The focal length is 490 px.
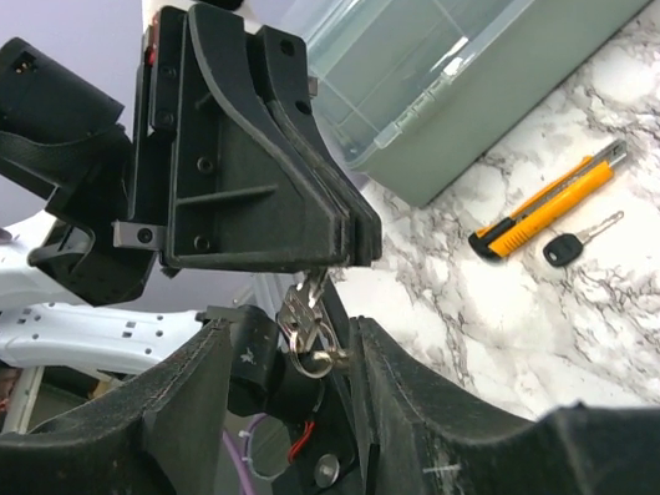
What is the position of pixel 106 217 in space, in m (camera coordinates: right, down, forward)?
(-0.123, -0.016, 0.264)

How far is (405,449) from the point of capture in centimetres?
6.8

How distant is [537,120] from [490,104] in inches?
2.27

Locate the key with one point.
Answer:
(308, 331)

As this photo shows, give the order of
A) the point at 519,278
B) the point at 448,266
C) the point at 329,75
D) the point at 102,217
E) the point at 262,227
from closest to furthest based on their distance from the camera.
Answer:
the point at 262,227 < the point at 102,217 < the point at 519,278 < the point at 329,75 < the point at 448,266

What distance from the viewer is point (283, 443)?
512mm

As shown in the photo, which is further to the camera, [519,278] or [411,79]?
[411,79]

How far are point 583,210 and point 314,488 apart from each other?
339 mm

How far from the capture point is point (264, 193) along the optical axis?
0.16 meters

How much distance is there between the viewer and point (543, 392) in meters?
0.35

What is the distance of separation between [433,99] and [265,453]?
1.318 feet

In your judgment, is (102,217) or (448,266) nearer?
(102,217)

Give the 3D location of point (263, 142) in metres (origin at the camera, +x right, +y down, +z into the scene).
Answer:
(-0.021, -0.033, 0.156)

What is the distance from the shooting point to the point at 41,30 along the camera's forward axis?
0.52 m

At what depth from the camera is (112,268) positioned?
0.948 ft

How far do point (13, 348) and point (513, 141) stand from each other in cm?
52.0

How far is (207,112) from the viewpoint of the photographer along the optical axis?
186 millimetres

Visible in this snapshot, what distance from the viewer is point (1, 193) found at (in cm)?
57.6
